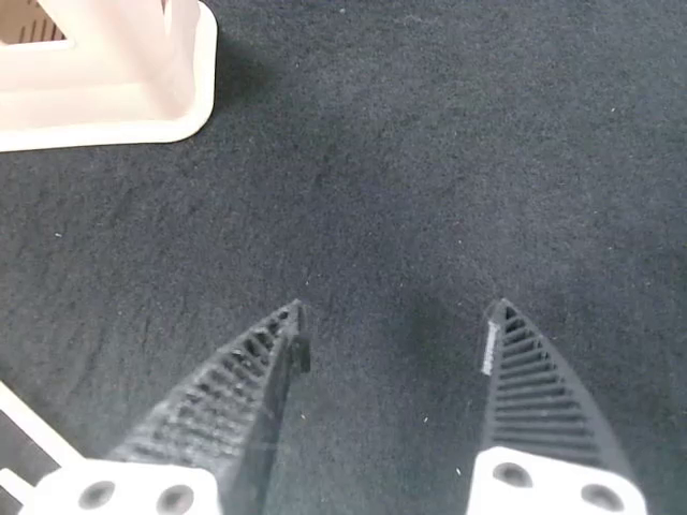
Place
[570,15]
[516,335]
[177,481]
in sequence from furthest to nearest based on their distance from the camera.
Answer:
[570,15] → [516,335] → [177,481]

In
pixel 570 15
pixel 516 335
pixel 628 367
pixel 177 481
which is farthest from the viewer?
pixel 570 15

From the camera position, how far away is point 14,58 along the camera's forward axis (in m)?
0.15

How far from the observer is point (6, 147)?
198 mm

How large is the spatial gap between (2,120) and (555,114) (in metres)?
0.21

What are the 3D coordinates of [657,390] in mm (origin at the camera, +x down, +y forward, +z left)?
(45, 165, -103)

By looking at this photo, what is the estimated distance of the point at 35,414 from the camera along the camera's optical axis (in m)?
0.17

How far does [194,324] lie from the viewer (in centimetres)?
17.7

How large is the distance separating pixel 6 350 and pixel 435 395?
0.511 ft

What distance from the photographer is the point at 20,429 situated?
0.552 feet

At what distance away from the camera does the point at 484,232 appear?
7.21 inches

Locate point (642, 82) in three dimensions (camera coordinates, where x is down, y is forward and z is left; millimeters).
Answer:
(-72, 199, -118)

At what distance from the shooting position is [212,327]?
17.7 centimetres

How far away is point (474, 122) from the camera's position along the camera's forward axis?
0.20m

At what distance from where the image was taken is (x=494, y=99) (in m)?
0.20

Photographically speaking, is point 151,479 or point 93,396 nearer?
point 151,479

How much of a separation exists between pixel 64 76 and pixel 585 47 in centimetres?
20.1

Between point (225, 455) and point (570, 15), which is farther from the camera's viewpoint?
point (570, 15)

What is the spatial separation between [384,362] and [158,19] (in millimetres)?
138

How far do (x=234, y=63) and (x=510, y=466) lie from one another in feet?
0.63

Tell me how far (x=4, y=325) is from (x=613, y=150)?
241 millimetres

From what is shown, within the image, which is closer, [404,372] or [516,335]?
[516,335]

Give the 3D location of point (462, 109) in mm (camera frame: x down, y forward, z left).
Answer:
(-61, 198, -44)
